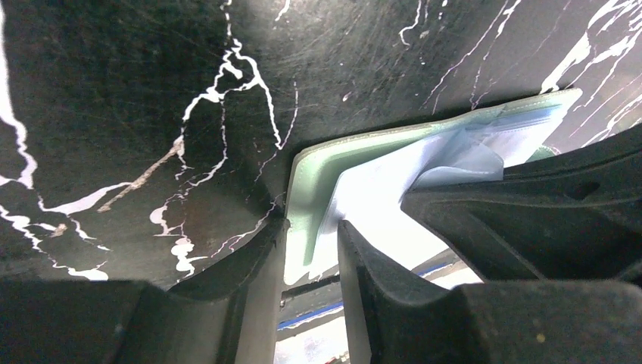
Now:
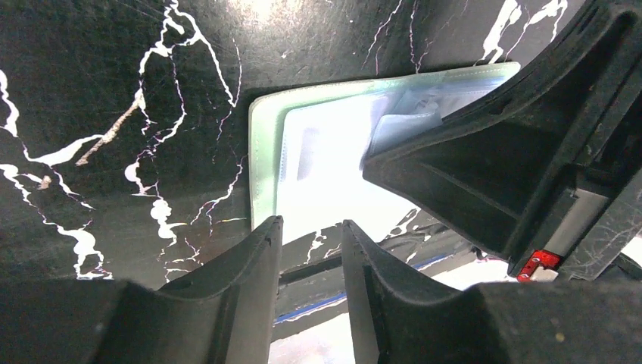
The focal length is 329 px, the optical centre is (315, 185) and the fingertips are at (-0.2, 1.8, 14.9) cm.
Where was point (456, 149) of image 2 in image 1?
[514, 212]
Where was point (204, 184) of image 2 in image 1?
[232, 221]
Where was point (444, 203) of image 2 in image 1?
[483, 255]
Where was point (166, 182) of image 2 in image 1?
[193, 222]
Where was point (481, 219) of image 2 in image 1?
[516, 278]
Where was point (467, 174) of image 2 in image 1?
[519, 240]
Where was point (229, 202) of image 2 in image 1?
[255, 236]
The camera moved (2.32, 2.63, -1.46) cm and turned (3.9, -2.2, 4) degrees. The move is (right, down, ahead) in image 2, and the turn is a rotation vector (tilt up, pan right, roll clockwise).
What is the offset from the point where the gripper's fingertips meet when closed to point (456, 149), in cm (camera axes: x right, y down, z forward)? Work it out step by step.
Same point in image 1: (514, 212)
Lens distortion: small
With the camera's turn undone = (514, 212) rotated by (-3.9, 2.2, -4) degrees = (535, 221)
Parallax in x = 535 - 456 = 79 px
Pixels from centre = 535 - 315 = 220 px
Depth = (focal length * move right - pixels from centre * move ahead) / parallax = (329 * 2.32 - 220 * (-1.46)) / 79 = (763.28 - (-321.2)) / 79 = 1084.48 / 79 = 13.7 cm
Right of the camera = (x - centre x) * depth / focal length = (456 - 315) * 13.7 / 329 = 5.9 cm
Down from the camera = (y - centre y) * depth / focal length = (149 - 185) * 13.7 / 329 = -1.5 cm
Offset = (right, down, depth) - fingertips = (5.9, -1.5, 13.7) - (-0.2, 1.8, 14.9) = (6.1, -3.3, -1.2) cm
Between the fingers? no
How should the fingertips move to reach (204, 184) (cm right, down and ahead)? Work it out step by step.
Same point in image 1: (232, 221)
Lens distortion: small
With the camera's turn undone = (232, 221) rotated by (-3.9, 2.2, -4) degrees = (248, 249)
Parallax in y = 249 - 184 = 65 px
Pixels from centre = 249 - 185 = 64 px
Depth = (focal length * move down - pixels from centre * move ahead) / parallax = (329 * 2.63 - 64 * (-1.46)) / 65 = (865.27 - (-93.44)) / 65 = 958.71 / 65 = 14.7 cm
Right of the camera = (x - centre x) * depth / focal length = (204 - 315) * 14.7 / 329 = -5.0 cm
Down from the camera = (y - centre y) * depth / focal length = (184 - 185) * 14.7 / 329 = 0.0 cm
Offset = (right, down, depth) - fingertips = (-5.0, 0.0, 14.7) - (-0.2, 1.8, 14.9) = (-4.8, -1.8, -0.2) cm
Between the fingers? maybe
